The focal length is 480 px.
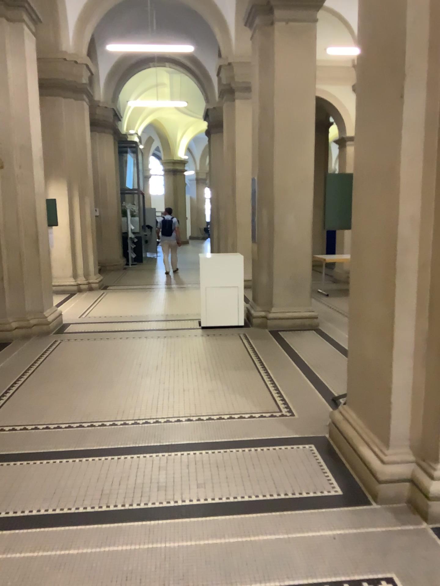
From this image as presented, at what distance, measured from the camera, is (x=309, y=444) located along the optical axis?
324 cm

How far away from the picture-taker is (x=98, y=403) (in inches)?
156

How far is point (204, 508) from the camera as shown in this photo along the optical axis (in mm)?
2520

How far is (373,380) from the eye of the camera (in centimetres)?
283

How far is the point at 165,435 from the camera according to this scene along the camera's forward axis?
134 inches

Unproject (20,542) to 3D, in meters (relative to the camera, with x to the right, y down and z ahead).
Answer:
(-0.93, 1.21, 2.28)

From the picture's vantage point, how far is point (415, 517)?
243 cm

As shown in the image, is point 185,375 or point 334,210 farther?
point 185,375

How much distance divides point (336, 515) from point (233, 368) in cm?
240

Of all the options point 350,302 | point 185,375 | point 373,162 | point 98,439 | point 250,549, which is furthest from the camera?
point 185,375

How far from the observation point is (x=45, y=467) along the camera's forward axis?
2977 millimetres

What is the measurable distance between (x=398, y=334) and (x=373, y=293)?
1.23 feet

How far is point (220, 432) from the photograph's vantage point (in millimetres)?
3418

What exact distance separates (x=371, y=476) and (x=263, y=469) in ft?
2.07

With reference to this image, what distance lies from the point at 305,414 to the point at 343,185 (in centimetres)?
174

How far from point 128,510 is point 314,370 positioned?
257cm

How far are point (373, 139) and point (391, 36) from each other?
0.52 m

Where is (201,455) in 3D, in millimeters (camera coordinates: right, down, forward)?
(-111, 1082, 3098)

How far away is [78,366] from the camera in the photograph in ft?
16.0

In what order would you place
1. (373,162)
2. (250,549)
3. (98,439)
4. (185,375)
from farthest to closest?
(185,375)
(98,439)
(373,162)
(250,549)

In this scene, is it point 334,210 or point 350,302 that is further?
point 334,210

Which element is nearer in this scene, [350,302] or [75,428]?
[350,302]

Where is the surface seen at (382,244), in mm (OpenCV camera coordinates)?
(897, -228, 2656)
